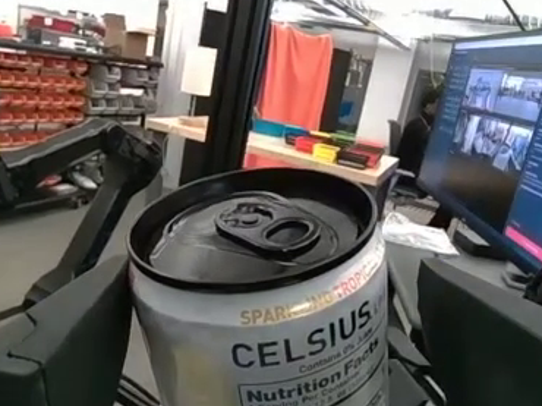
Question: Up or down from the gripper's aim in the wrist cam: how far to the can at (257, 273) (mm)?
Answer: up: 11 millimeters

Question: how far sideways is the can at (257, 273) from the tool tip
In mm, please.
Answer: left: 7 millimeters

